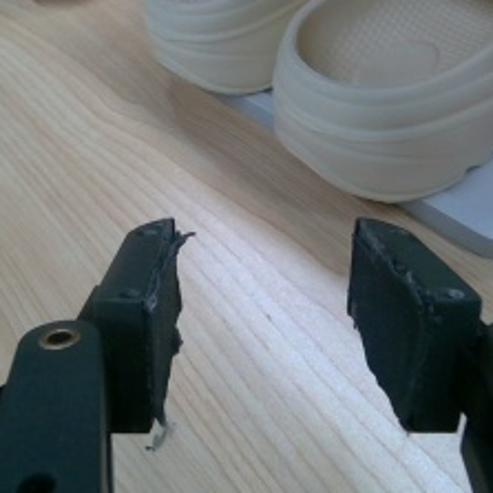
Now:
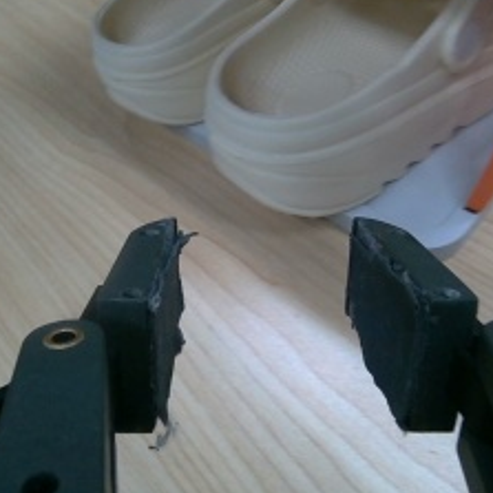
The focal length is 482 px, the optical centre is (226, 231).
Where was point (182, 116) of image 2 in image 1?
[238, 84]
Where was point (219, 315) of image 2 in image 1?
[278, 304]
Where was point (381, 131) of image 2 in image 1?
[480, 109]
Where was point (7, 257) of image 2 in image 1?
[42, 229]
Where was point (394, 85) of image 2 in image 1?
out of view
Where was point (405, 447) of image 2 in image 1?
out of view
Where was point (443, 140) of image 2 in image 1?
out of view
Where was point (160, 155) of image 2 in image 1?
[208, 127]
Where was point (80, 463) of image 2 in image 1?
on the gripper
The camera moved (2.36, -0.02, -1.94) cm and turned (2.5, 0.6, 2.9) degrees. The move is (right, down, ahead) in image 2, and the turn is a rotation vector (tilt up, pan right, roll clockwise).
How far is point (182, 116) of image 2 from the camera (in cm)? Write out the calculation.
Match in image 1: (238, 84)
Lens distortion: small
With the camera's turn undone = (238, 84) rotated by (-2.5, -0.6, -2.9) degrees = (226, 106)
Disparity in x = 226 - 182 = 44 px
Pixels from centre = 226 - 226 = 0 px
Depth = (focal length * move right - pixels from centre * move ahead) / disparity = (482 * 2.36 - 0 * (-1.94)) / 44 = (1137.52 - 0) / 44 = 1137.52 / 44 = 25.9 cm
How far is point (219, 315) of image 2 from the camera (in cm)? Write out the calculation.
Match in image 1: (278, 304)
Lens distortion: small
With the camera's turn undone = (278, 304) rotated by (-2.5, -0.6, -2.9) degrees = (277, 323)
Disparity in x = 277 - 219 = 58 px
Pixels from centre = 277 - 226 = 51 px
Depth = (focal length * move right - pixels from centre * move ahead) / disparity = (482 * 2.36 - 51 * (-1.94)) / 58 = (1137.52 - (-98.94)) / 58 = 1236.46 / 58 = 21.3 cm
